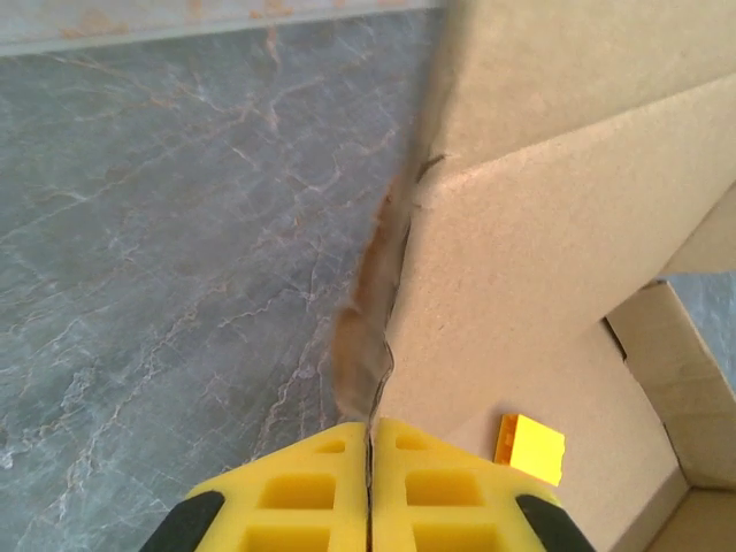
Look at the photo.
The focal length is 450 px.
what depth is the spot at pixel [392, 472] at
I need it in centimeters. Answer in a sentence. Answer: The spot at pixel [392, 472] has a depth from the camera of 6.9 centimeters.
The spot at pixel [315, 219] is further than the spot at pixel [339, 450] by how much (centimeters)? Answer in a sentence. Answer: The camera's distance to the spot at pixel [315, 219] is greater than its distance to the spot at pixel [339, 450] by 22.9 centimeters.
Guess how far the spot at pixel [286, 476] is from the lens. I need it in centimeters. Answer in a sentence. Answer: As far as I can tell, the spot at pixel [286, 476] is 7.0 centimeters from the camera.
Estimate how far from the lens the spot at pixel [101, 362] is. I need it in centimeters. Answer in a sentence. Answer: Seen from the camera, the spot at pixel [101, 362] lies at a depth of 22.7 centimeters.
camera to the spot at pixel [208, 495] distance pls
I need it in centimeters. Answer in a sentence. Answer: Relative to the camera, the spot at pixel [208, 495] sits at a depth of 6.3 centimeters.
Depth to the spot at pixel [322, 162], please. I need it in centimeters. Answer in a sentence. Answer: The distance between the lens and the spot at pixel [322, 162] is 32.9 centimeters.
